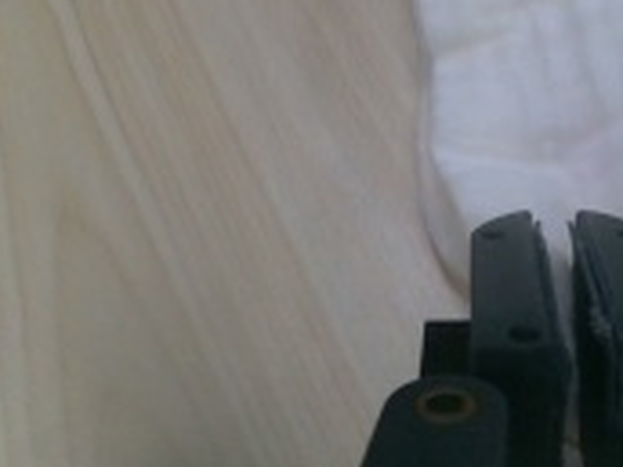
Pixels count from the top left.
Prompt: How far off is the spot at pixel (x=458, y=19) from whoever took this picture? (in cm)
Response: Approx. 15.3 cm

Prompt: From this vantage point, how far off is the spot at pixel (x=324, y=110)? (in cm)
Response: Approx. 16.8 cm

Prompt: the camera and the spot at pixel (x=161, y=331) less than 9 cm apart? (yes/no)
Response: No

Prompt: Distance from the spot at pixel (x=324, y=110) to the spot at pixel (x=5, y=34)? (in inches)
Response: Approx. 3.6 in

